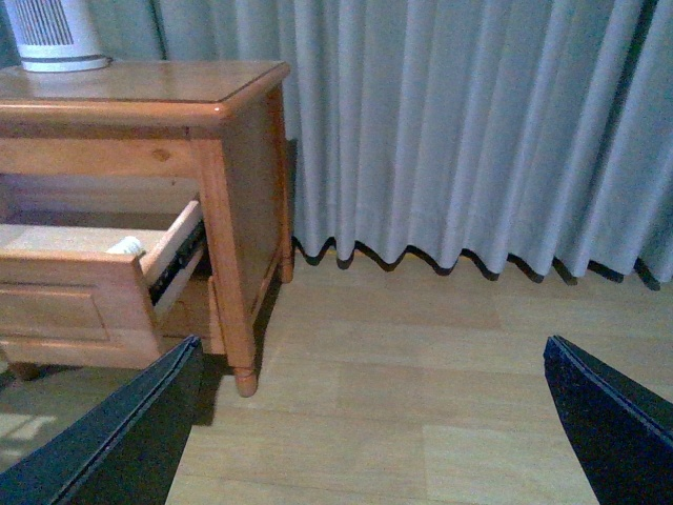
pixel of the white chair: White chair not visible.
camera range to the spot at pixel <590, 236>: 0.947 m.
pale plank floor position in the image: <422, 317>
